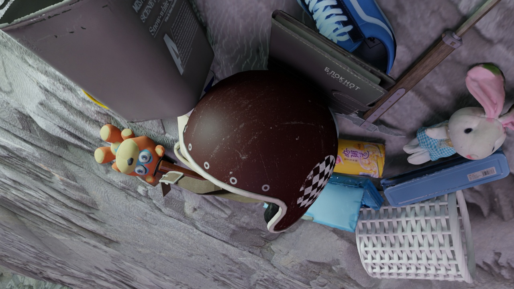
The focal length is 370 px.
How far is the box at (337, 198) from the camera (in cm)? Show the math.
Endpoints: (366, 177), (330, 227)
True span ~ 12.7 cm
Span in the image = sqrt((366 - 330)**2 + (227 - 177)**2) = 62 px
Distance from the camera = focal length * true span / span in the image = 370 * 12.7 / 62 = 75.8 cm
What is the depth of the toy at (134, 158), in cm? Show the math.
Endpoints: (100, 130), (164, 155)
True span ~ 16.2 cm
Span in the image = sqrt((164 - 100)**2 + (155 - 130)**2) = 69 px
Distance from the camera = focal length * true span / span in the image = 370 * 16.2 / 69 = 86.9 cm
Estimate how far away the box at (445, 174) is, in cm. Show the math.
Endpoints: (384, 195), (507, 160)
True span ~ 23.4 cm
Span in the image = sqrt((507 - 384)**2 + (195 - 160)**2) = 128 px
Distance from the camera = focal length * true span / span in the image = 370 * 23.4 / 128 = 67.6 cm
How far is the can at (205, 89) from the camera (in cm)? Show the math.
Endpoints: (212, 71), (187, 116)
True span ~ 9.1 cm
Span in the image = sqrt((212 - 187)**2 + (116 - 71)**2) = 51 px
Distance from the camera = focal length * true span / span in the image = 370 * 9.1 / 51 = 66.0 cm
